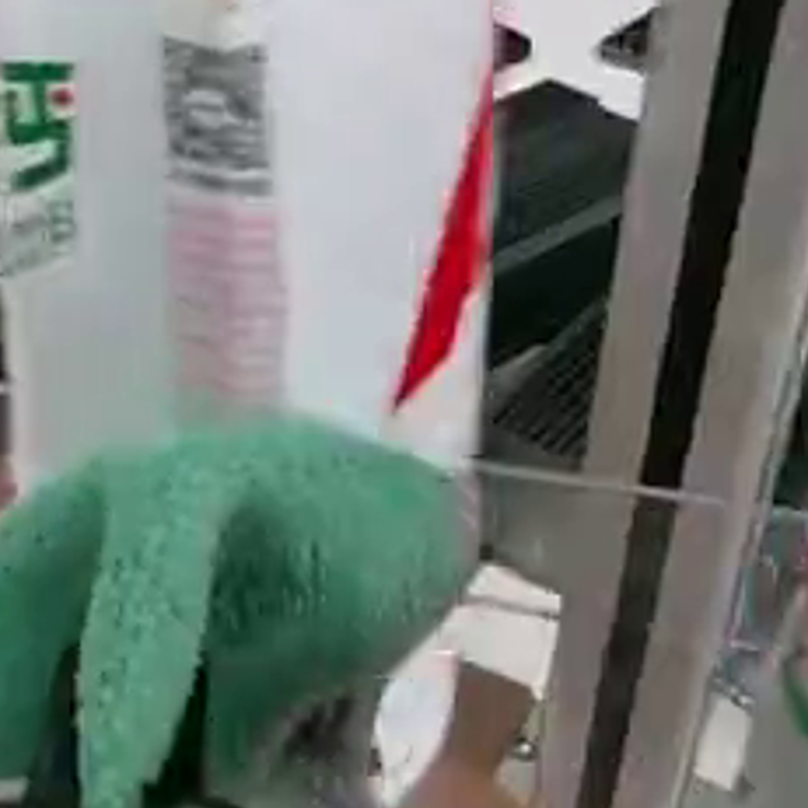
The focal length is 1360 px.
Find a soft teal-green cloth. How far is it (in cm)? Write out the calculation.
Location: (288, 554)
Opposite edges: (10, 512), (249, 786)
Apparent size = √((249 − 10)² + (786 − 512)²) = 364 px
Physical size ≈ 4.1 cm
Distance from the camera = focal length × physical size ÷ apparent size = 1360 × 4.1 ÷ 364 = 15.3 cm
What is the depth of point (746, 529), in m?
0.22
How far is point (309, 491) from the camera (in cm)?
14.9
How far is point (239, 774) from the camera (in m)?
0.15
